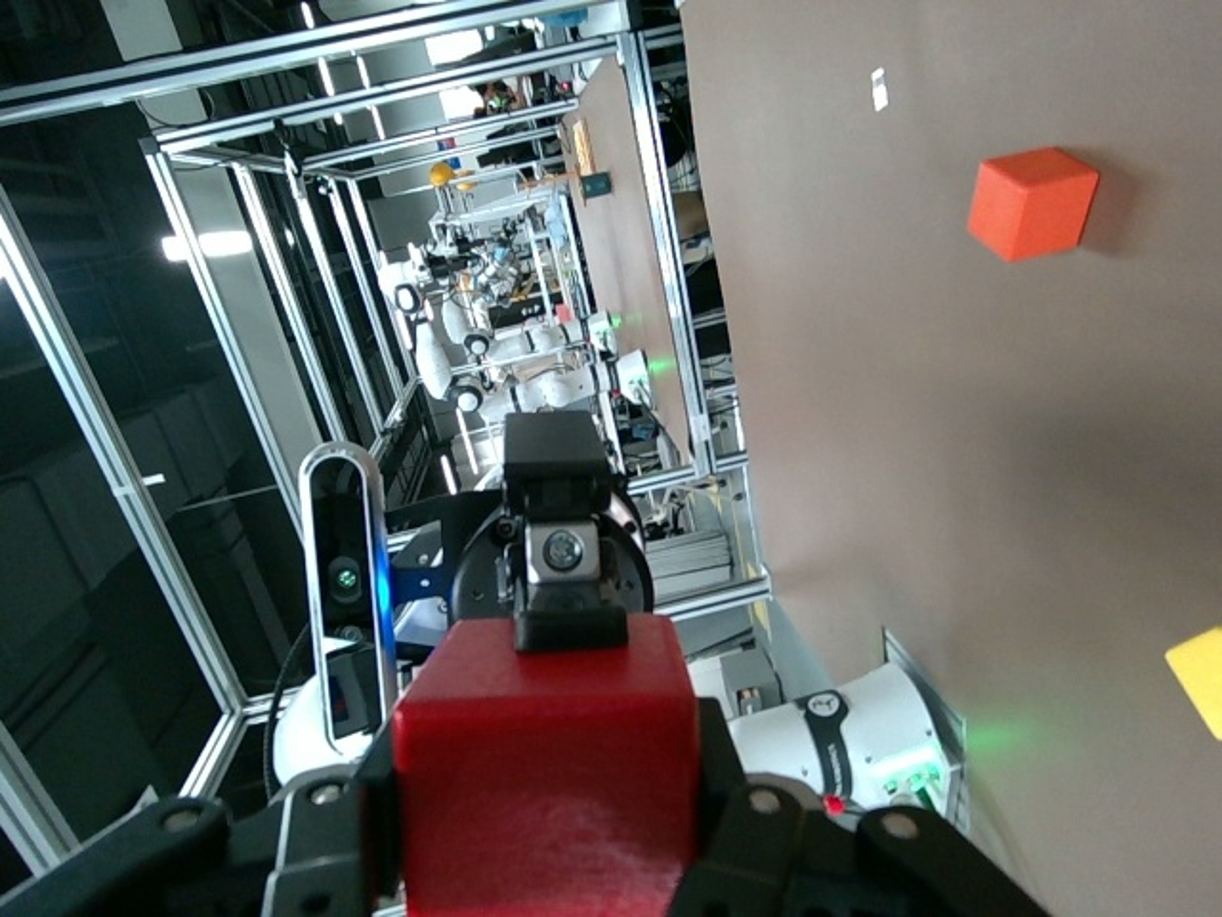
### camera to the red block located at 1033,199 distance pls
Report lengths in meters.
0.443 m

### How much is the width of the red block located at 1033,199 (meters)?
0.069 m

